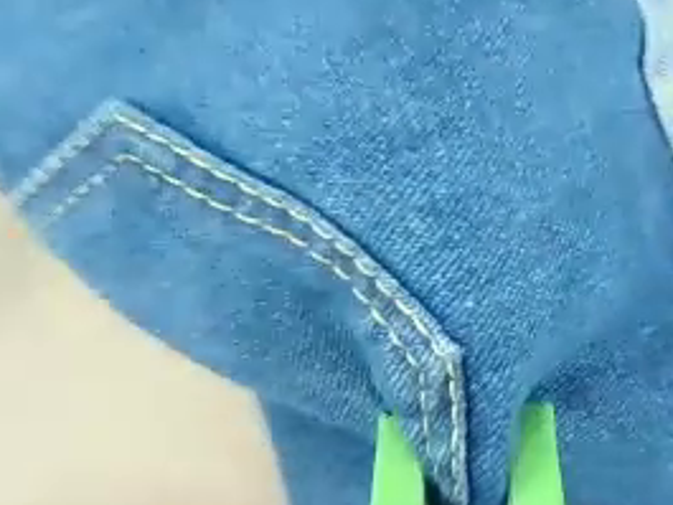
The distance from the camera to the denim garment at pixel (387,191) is 13.0 cm.
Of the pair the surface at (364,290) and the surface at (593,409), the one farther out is the surface at (593,409).
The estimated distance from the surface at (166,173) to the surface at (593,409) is 8.1 cm.
